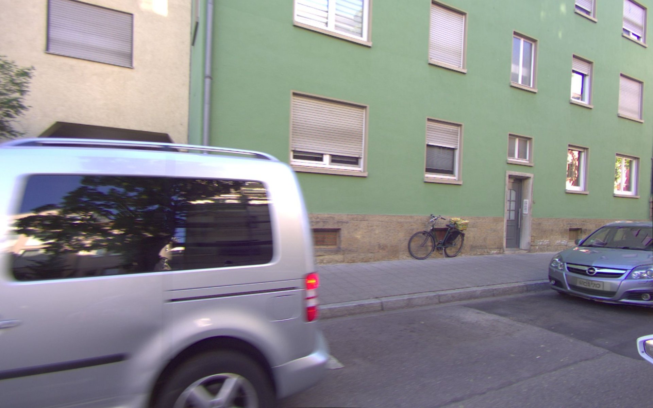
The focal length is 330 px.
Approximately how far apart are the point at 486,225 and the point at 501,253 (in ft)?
2.93

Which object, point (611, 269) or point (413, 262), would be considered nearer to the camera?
point (611, 269)

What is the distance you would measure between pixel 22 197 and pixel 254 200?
1.21 metres

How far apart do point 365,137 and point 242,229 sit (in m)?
6.27

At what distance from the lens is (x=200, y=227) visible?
6.69ft

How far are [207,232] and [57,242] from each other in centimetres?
82

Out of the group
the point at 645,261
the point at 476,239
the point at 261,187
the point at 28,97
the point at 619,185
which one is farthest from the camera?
the point at 619,185

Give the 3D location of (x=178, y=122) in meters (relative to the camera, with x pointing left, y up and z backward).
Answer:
(3.99, 2.14, -8.90)

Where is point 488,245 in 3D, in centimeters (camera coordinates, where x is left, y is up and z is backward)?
(-476, -112, -996)

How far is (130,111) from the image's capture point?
8.38 metres

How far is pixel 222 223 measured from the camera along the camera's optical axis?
2011 mm

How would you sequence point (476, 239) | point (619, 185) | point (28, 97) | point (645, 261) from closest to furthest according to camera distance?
point (645, 261) → point (28, 97) → point (476, 239) → point (619, 185)

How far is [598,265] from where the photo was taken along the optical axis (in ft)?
18.1

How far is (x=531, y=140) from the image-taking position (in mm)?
10774

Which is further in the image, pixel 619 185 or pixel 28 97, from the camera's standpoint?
pixel 619 185

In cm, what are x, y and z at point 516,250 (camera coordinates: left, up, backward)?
(-592, -134, -1055)

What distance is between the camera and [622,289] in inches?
205

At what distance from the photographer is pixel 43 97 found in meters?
7.61

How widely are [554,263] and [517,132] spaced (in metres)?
5.54

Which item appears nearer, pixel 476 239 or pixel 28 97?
pixel 28 97

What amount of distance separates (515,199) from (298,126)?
7.83m

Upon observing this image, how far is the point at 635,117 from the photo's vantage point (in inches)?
538

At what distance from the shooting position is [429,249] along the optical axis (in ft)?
27.7
